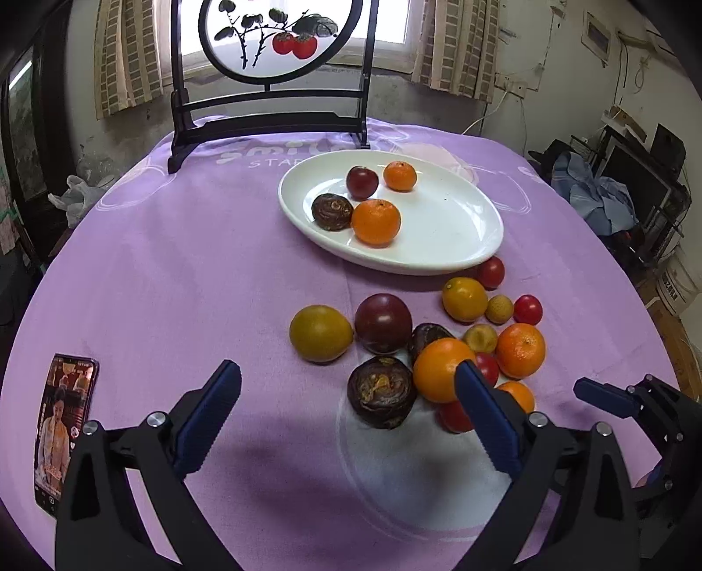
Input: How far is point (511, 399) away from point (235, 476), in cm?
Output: 15.4 centimetres
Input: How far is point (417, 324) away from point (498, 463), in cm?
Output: 14.9 centimetres
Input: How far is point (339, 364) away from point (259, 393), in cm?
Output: 5.9 centimetres
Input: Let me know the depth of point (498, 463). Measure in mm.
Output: 64 millimetres
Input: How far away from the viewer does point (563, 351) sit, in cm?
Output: 19.9 centimetres
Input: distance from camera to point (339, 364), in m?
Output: 0.184 metres
